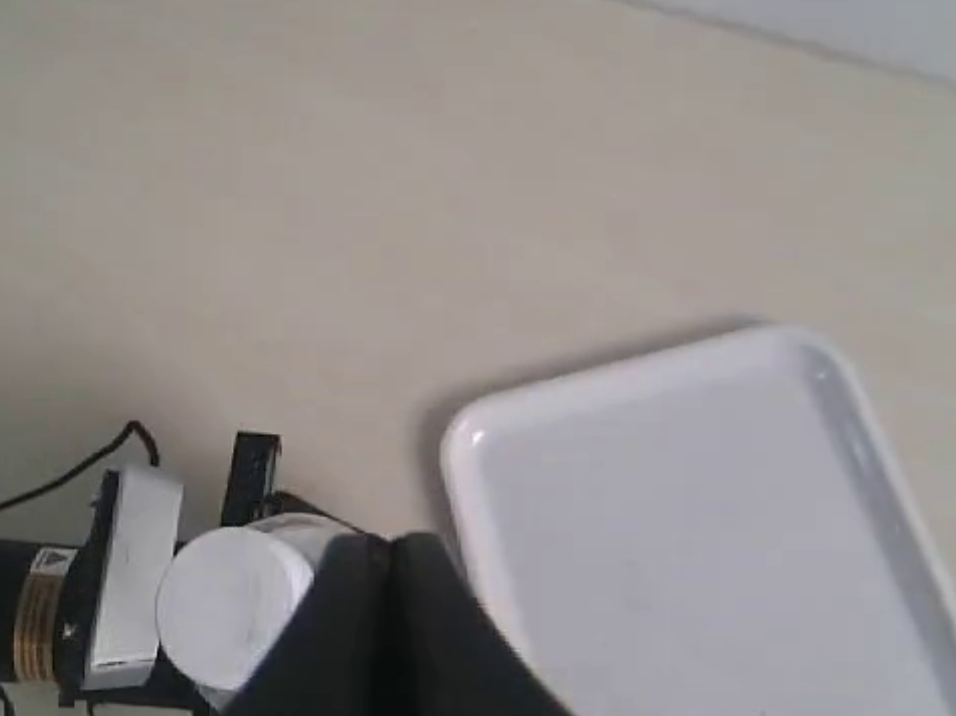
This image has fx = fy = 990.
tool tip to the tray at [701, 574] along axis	28.4 centimetres
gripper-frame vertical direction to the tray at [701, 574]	down
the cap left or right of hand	left
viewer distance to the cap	27.4 centimetres
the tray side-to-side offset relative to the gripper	right 14.9 centimetres
